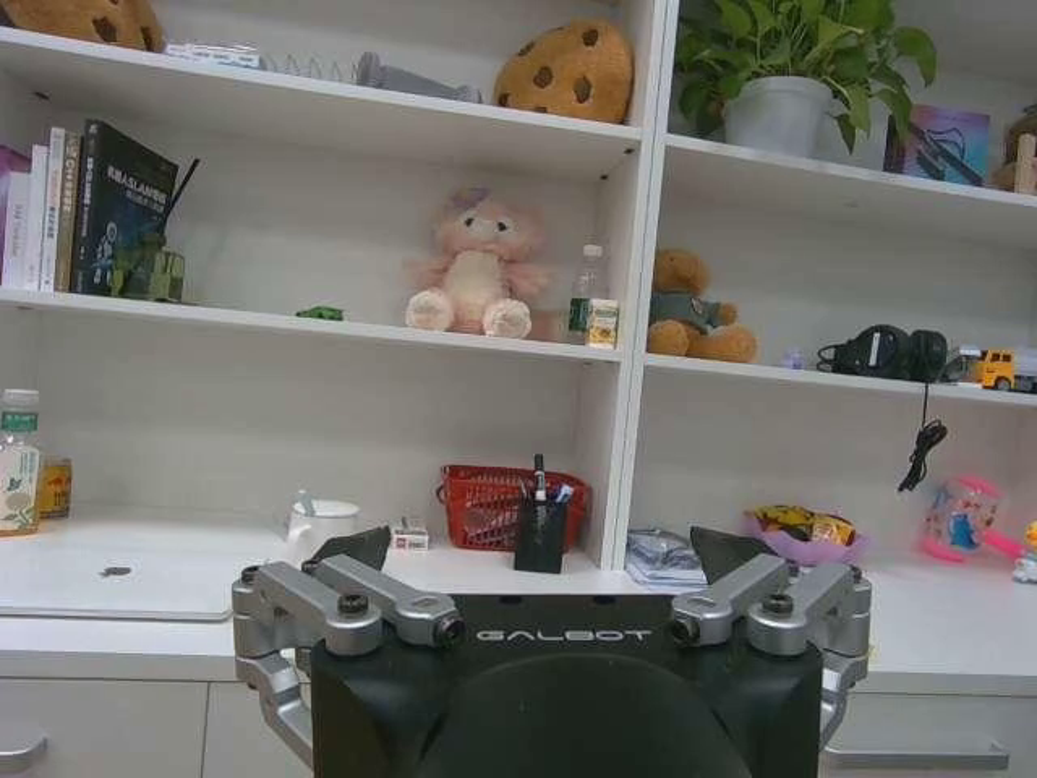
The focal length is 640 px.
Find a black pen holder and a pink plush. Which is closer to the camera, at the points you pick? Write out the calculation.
Black pen holder: at (541, 519), depth ~ 94.4 cm
Pink plush: at (483, 276), depth ~ 105.5 cm
Depths: 94.4 < 105.5
Closer to the camera: black pen holder
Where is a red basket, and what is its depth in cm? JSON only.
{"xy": [480, 498], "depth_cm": 101.8}
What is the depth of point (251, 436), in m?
1.14
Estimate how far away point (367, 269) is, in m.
1.15
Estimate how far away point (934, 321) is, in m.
1.33
